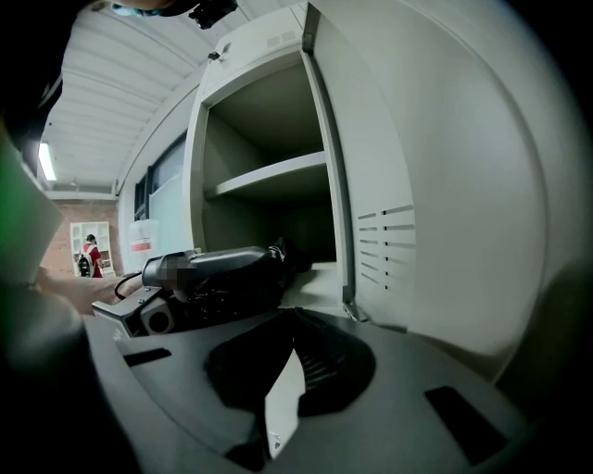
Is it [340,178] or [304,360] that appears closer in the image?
[304,360]

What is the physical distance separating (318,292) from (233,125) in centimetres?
45.0

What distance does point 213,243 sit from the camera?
0.838ft

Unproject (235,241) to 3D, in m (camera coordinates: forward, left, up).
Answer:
(0.320, 0.146, -0.009)

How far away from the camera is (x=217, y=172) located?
271 millimetres

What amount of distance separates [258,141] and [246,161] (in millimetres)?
98

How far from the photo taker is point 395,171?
0.068 m

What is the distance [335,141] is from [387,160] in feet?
0.290

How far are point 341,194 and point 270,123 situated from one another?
361 mm

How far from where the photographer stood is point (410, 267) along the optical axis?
63 millimetres

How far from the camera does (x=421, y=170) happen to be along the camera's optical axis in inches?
1.80

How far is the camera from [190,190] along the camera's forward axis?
20.9cm

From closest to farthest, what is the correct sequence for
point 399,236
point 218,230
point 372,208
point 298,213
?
point 399,236, point 372,208, point 218,230, point 298,213

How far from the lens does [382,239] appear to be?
89 mm

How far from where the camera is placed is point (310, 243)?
53.4 cm

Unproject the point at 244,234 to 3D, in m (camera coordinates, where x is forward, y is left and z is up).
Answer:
(0.355, 0.138, 0.007)

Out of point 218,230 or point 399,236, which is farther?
point 218,230

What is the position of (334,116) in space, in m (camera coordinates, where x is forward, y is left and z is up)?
(0.133, -0.044, 0.145)

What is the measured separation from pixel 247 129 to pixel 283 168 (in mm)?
265

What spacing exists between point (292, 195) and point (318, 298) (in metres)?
0.270

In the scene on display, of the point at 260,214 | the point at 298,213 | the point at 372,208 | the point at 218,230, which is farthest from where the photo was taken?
the point at 298,213

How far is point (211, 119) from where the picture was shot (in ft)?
0.779
